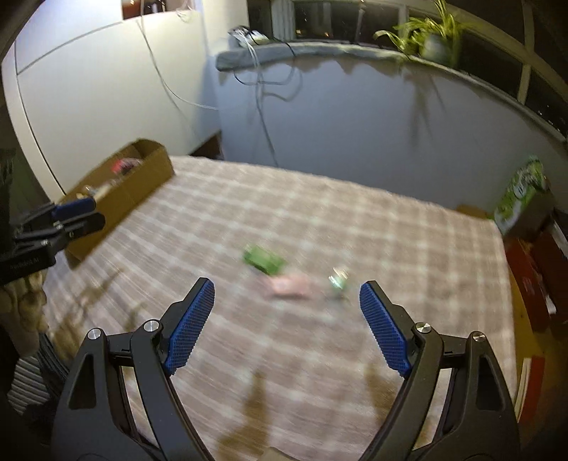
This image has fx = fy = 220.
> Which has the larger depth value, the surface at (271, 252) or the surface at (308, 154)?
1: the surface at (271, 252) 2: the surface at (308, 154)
2: the surface at (308, 154)
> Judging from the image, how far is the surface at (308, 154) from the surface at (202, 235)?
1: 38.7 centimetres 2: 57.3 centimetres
2: 57.3 centimetres
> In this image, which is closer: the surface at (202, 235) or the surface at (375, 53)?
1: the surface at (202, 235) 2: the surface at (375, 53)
1: the surface at (202, 235)
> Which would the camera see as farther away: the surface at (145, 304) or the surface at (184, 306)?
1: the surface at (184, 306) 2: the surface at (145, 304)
2: the surface at (145, 304)
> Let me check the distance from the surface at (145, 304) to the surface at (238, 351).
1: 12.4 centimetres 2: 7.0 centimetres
1: 12.4 centimetres
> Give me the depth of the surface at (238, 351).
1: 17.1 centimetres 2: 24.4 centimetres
1: 17.1 centimetres
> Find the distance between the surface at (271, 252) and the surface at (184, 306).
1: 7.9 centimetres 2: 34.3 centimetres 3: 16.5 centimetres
3: 16.5 centimetres
